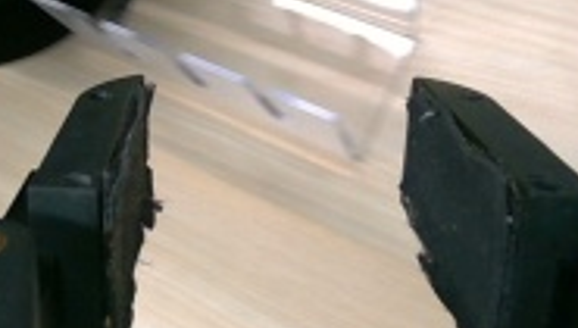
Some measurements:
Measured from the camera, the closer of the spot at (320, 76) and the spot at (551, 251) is the spot at (551, 251).
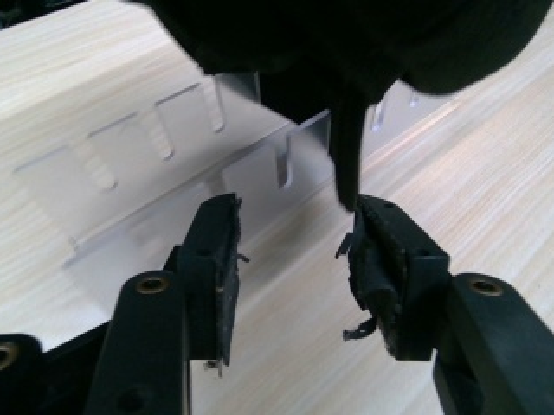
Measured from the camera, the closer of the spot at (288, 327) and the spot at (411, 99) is the spot at (288, 327).
